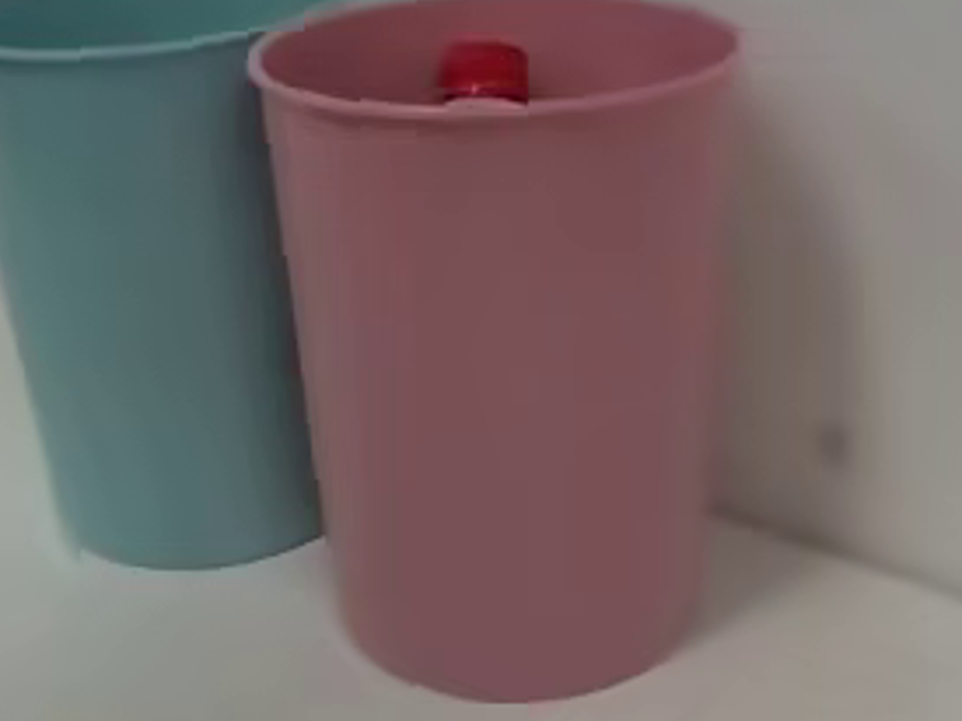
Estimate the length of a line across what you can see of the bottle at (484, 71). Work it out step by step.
Physical size ≈ 3.3 cm
Opposite edges: (439, 71), (526, 71)
Size in the image = 526 - 439 = 87 px
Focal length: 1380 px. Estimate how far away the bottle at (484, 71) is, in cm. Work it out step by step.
Depth = focal length × physical size / size in the image = 1380 × 3.3 / 87 = 52.3 cm
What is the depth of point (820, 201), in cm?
51.0
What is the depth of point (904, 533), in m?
0.55
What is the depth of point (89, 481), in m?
0.58
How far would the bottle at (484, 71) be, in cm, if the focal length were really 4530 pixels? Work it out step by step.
Depth = focal length × physical size / size in the image = 4530 × 3.3 / 87 = 171.8 cm
